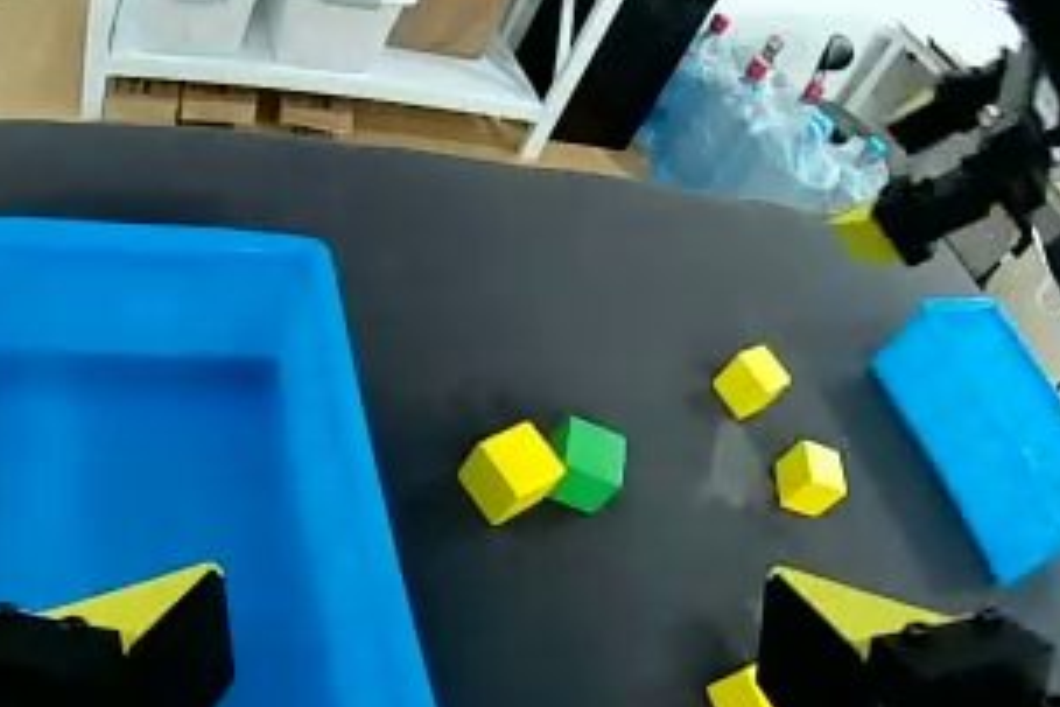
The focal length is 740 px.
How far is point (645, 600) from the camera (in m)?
0.322
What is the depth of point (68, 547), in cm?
23.2
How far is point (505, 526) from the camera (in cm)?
32.1
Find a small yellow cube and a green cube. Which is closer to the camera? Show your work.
Small yellow cube: at (813, 477), depth ~ 38.2 cm
Green cube: at (592, 453), depth ~ 33.4 cm
Comparison: 33.4 < 38.2
Closer to the camera: green cube
